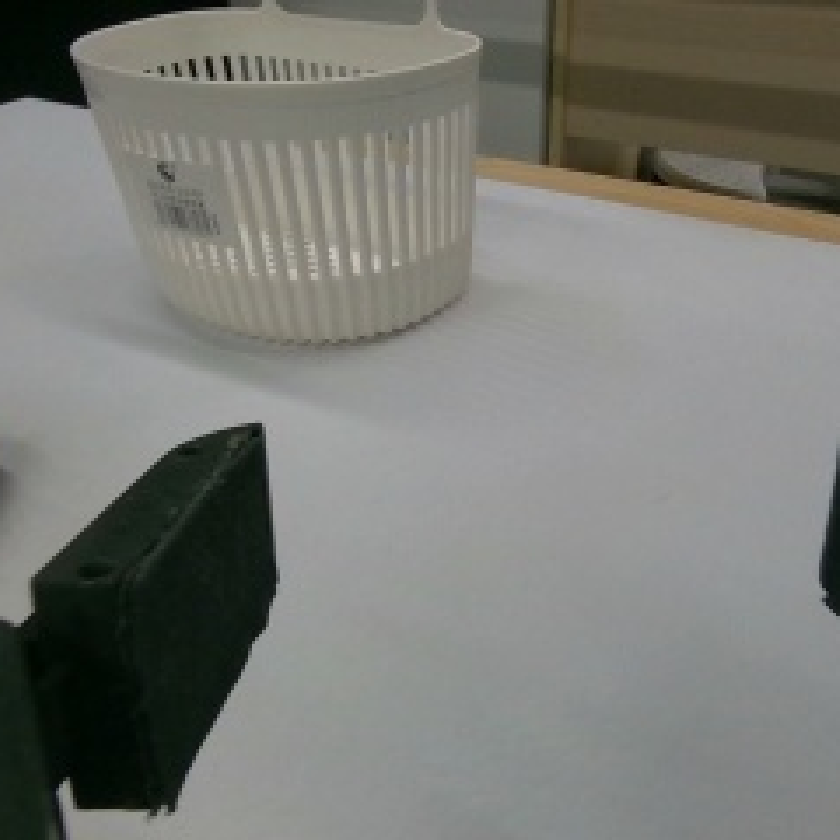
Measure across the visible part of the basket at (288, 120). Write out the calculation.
Real size ≈ 13.5 cm
Opposite edges: (113, 171), (474, 171)
Size in pixels = 474 - 113 = 361 px
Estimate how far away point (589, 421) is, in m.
0.260
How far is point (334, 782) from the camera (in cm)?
16.0
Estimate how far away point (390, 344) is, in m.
0.303
